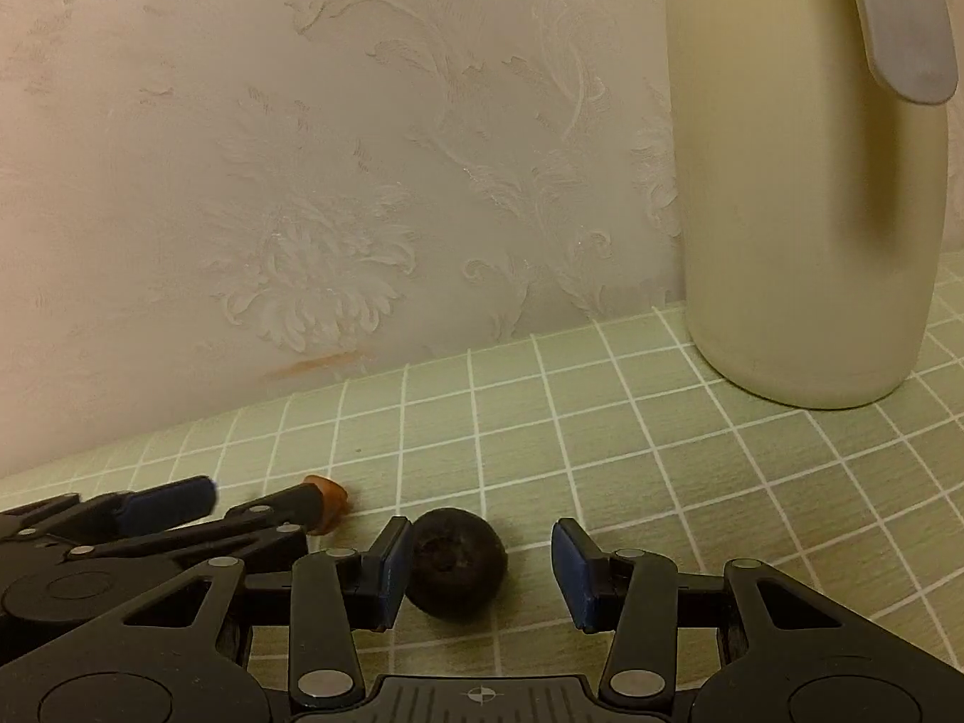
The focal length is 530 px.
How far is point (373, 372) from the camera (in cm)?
34.5
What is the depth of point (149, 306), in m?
0.302
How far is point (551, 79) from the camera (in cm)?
24.2
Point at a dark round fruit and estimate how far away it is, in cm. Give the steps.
Location: (460, 554)
Opposite edges: (451, 620), (464, 511)
Apparent span = √((464 − 451)² + (620 − 511)²) = 110 px
True span ≈ 3.8 cm
Depth = focal length × true span / apparent span = 530 × 3.8 / 110 = 18.3 cm
